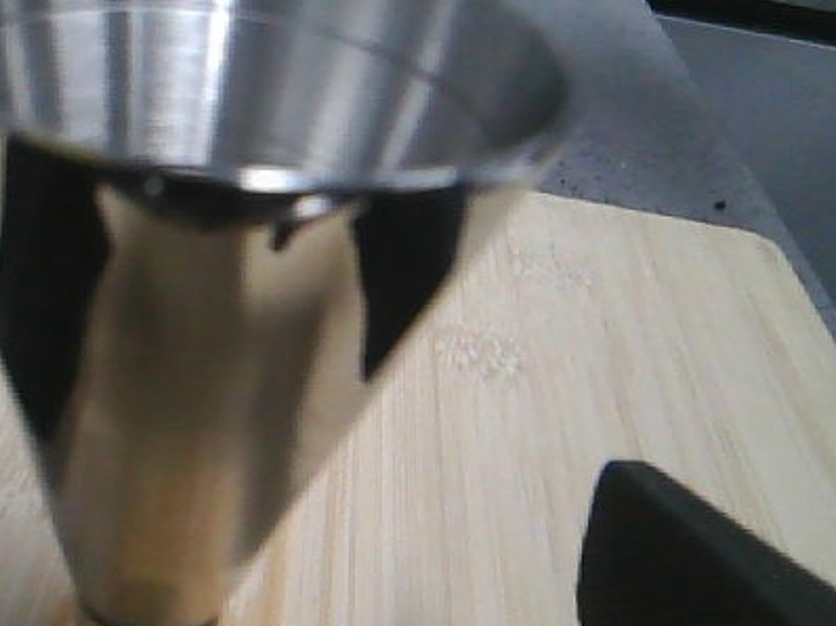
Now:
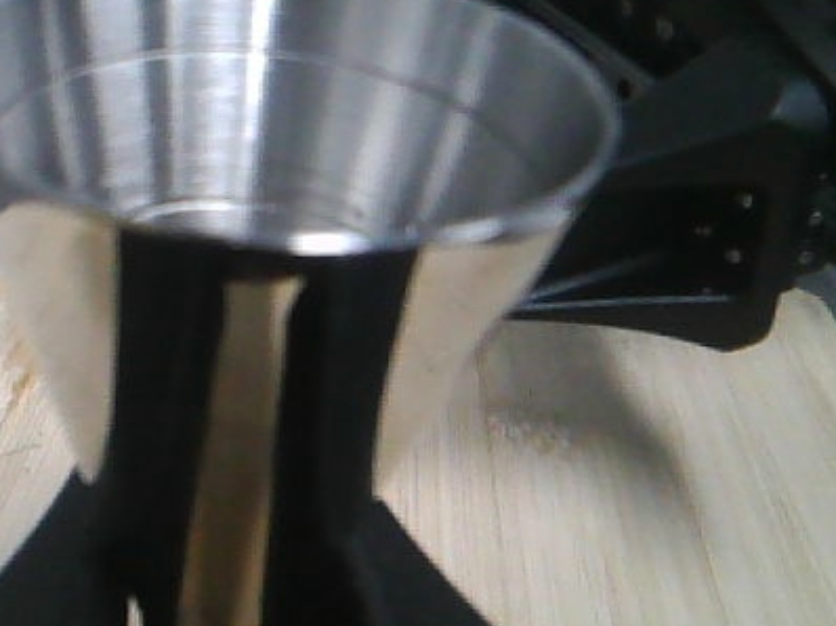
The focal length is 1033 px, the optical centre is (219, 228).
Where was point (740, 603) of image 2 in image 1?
hidden
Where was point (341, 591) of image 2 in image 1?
on the gripper
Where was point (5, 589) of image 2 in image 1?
on the gripper
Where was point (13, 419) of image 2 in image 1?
out of view
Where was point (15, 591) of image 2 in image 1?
on the gripper
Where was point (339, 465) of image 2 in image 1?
on the gripper
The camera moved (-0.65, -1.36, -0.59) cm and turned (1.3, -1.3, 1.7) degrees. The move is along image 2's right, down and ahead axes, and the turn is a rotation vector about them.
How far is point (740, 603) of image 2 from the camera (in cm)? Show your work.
Same point in image 1: hidden, so can't triangulate
Estimated depth ≈ 19.9 cm
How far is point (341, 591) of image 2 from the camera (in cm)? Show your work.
Same point in image 1: it moves with the camera, so can't triangulate
Estimated depth ≈ 8.7 cm
